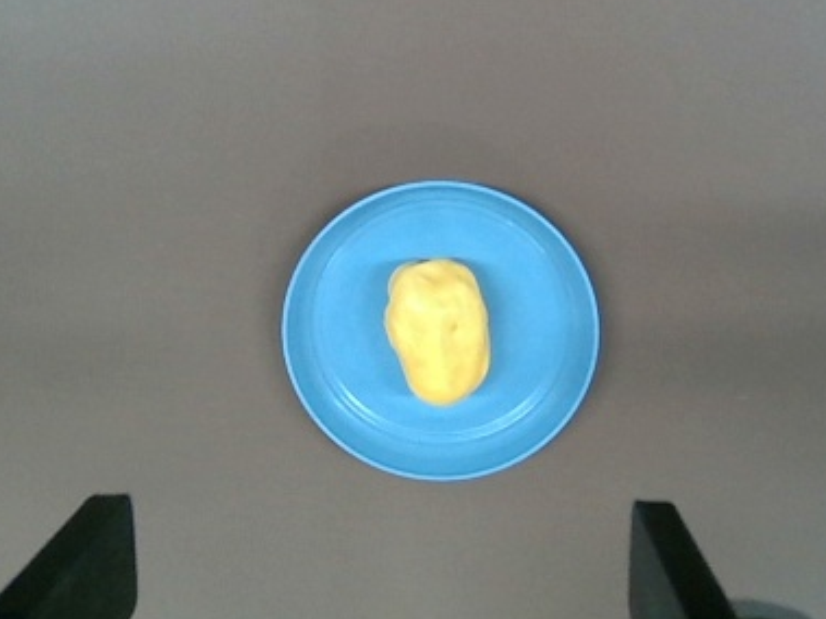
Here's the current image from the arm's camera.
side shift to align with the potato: Right 0.4 in.
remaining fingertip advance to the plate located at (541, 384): 14.7 in.
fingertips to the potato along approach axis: 12.8 in.
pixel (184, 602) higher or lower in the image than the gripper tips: Lower.
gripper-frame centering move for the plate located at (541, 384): Right 3.0 in / down 3.8 in.
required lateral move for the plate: Right.
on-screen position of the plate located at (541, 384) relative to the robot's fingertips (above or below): Above.
